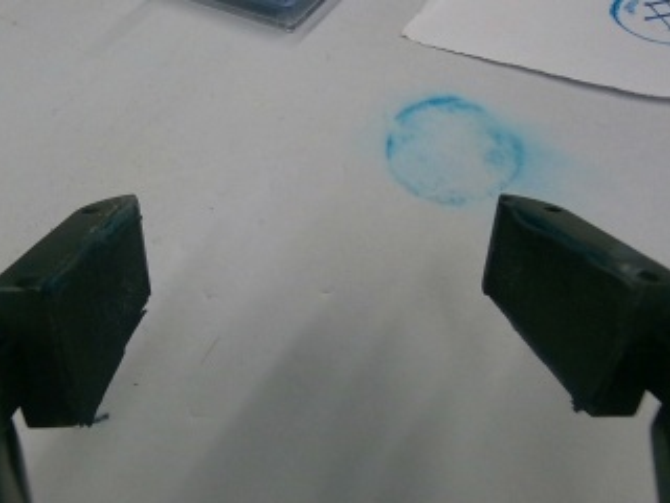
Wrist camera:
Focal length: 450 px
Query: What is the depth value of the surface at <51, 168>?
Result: around 17.0 centimetres
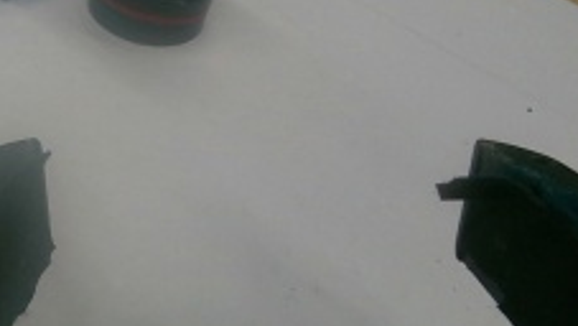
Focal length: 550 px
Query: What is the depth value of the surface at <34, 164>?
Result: around 8.3 centimetres
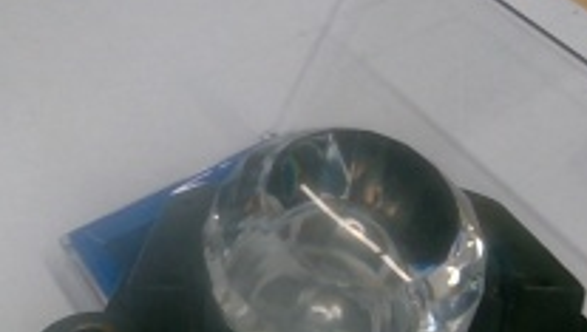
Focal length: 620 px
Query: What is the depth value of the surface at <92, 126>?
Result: around 24.6 centimetres
